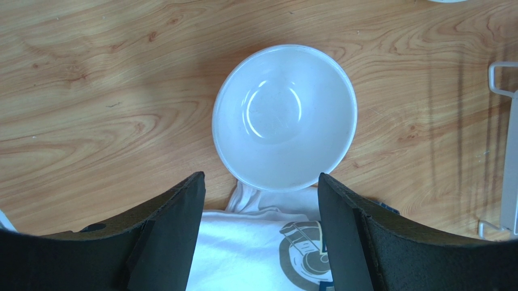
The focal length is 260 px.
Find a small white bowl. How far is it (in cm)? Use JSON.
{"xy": [285, 114], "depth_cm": 24.4}
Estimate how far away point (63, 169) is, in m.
0.232
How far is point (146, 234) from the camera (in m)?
0.074
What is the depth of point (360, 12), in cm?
24.5
